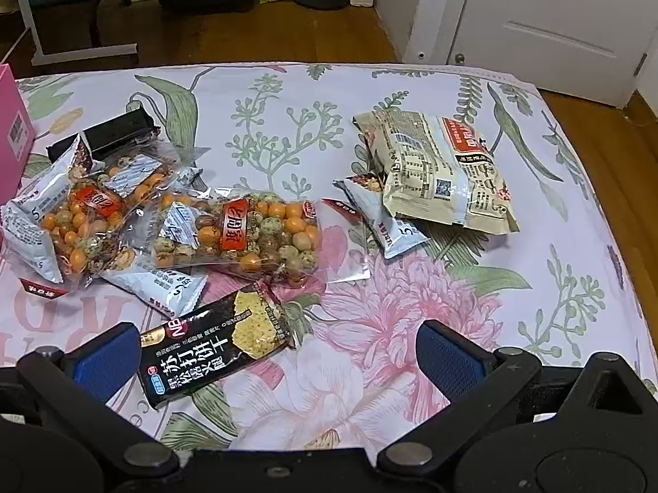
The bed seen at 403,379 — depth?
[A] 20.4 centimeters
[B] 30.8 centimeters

[B]

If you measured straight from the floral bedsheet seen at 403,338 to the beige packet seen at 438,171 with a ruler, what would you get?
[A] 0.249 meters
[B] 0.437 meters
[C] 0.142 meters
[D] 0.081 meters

[C]

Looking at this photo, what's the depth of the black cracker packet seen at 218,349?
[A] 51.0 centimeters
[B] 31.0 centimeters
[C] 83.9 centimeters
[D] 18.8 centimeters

[B]

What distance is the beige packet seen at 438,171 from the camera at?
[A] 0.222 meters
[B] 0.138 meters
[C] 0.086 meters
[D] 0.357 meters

[D]

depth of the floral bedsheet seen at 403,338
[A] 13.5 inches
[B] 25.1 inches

[A]

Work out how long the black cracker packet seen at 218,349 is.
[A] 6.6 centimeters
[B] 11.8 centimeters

[B]

